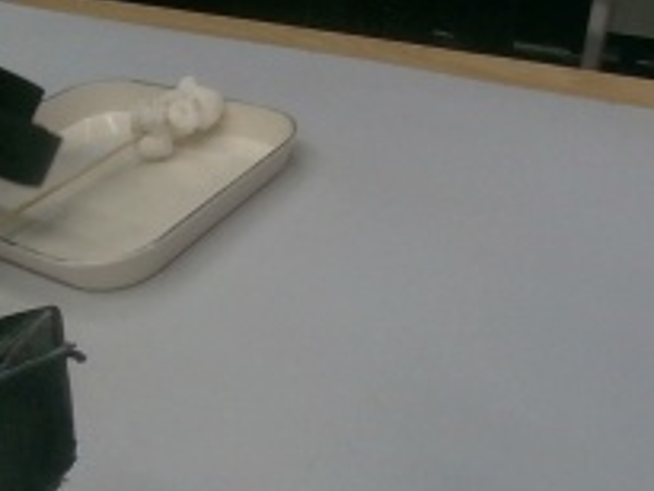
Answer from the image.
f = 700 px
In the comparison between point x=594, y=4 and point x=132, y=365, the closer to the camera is point x=132, y=365.
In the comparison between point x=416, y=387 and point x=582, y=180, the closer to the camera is point x=416, y=387.
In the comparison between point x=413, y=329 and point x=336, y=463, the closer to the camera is point x=336, y=463.
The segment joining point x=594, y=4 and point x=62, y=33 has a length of 1405 millimeters.
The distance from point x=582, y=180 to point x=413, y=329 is 136 millimeters.
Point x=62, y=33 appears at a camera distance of 547 millimeters.
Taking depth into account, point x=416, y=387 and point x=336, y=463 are 40 millimeters apart.
